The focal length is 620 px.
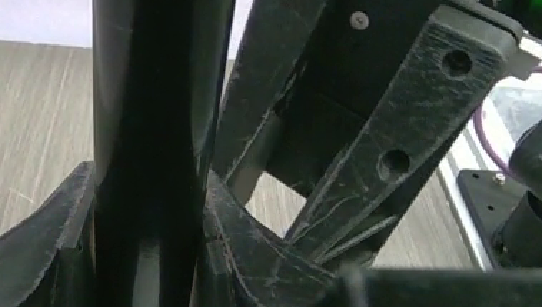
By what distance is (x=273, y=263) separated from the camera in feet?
0.292

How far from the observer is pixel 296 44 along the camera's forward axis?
18.6 centimetres

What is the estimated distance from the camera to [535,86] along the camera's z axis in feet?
2.428

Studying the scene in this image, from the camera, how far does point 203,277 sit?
10.2cm

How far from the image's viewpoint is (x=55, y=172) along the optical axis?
54.3 centimetres

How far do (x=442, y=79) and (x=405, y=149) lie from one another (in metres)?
0.022

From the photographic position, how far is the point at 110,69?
0.086 meters

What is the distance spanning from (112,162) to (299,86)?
0.386ft

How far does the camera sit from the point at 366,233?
207 mm

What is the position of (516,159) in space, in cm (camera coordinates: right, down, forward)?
(17.8, 0.3, 50.1)

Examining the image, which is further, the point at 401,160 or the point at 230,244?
the point at 401,160

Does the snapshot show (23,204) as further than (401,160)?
Yes

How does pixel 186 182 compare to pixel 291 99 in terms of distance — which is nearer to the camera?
pixel 186 182

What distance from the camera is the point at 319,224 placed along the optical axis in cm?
18.5

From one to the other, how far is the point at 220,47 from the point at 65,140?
523 millimetres

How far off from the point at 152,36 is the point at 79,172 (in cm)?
6.1

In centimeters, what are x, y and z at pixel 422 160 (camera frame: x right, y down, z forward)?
(4.0, 0.2, 18.0)

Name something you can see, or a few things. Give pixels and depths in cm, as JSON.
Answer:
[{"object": "pole", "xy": [156, 87], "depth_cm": 8.7}]
